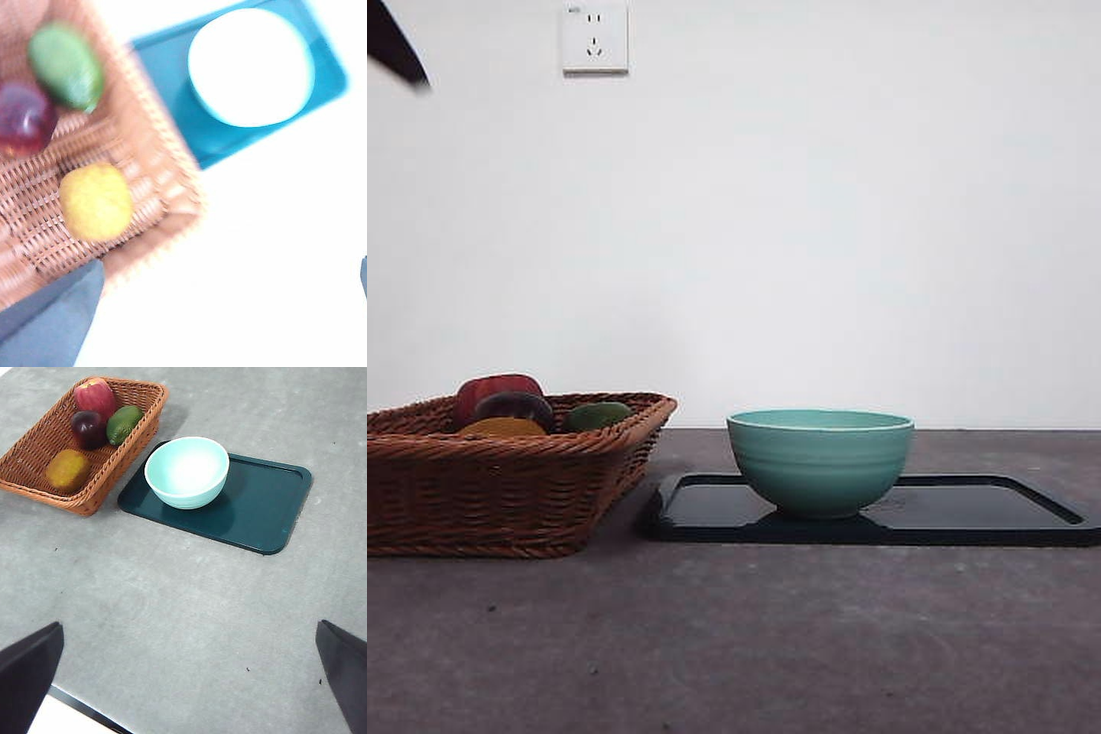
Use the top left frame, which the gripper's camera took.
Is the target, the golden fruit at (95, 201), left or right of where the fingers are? left
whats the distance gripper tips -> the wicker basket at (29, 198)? 28.3 cm
